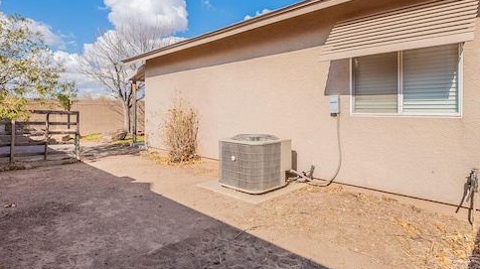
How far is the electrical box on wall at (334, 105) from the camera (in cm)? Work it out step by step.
Opposite edges: (334, 95), (335, 116)
Real size ≈ 38.1 cm
Size in the image = √((335 - 334)² + (116 - 95)²) = 21 px
Focal length ≈ 270 px
Distance from the camera = focal length · real size / size in the image = 270 · 38.1 / 21 = 489.9 cm
